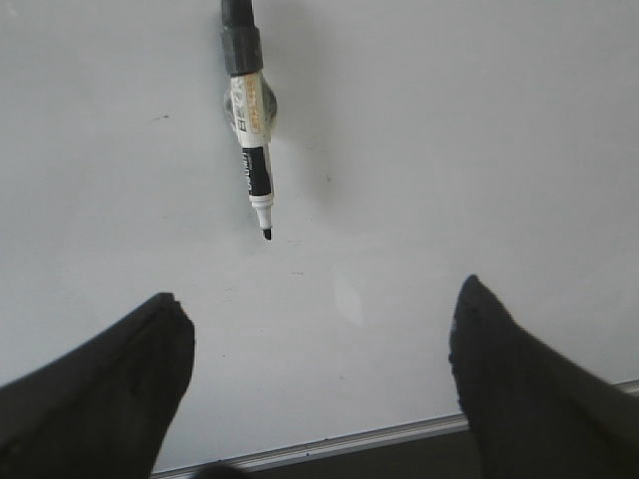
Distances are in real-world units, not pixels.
Going straight from the point at x=584, y=104 to the point at x=21, y=383 covers 0.32m.
Going straight from the point at x=57, y=55 to the point at x=242, y=288 covers 0.17m.
Going straight from the point at x=479, y=196 to the point at x=204, y=318 covers 0.20m.
